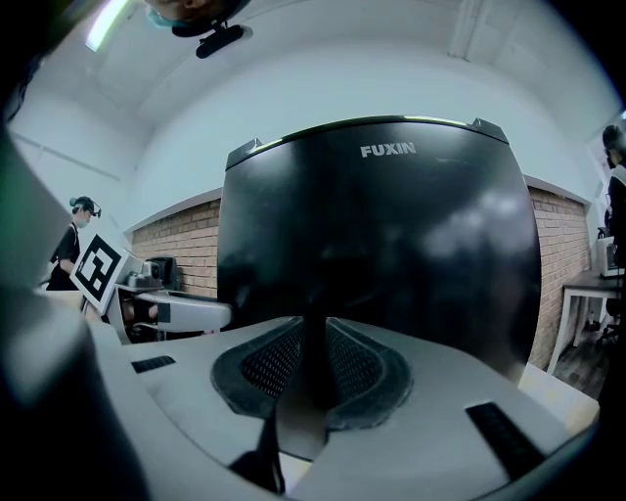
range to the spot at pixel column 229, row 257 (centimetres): 15.2
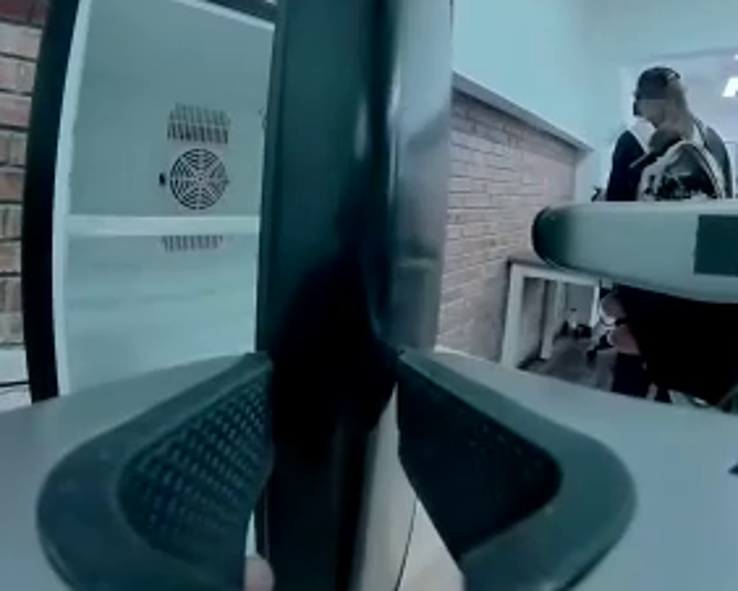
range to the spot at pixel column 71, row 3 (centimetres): 17.9
